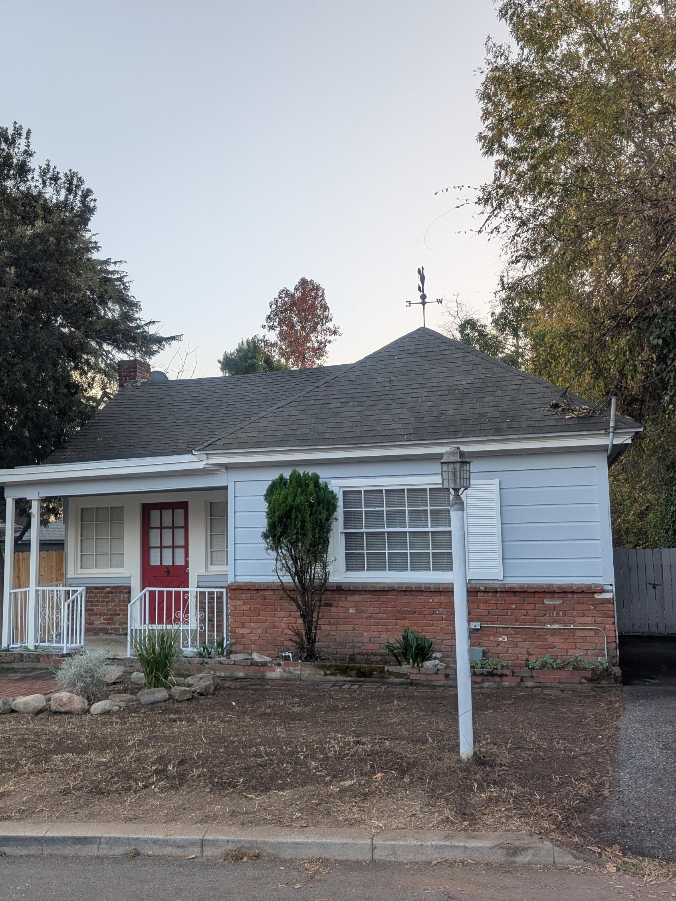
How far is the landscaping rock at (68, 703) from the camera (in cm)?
780.5
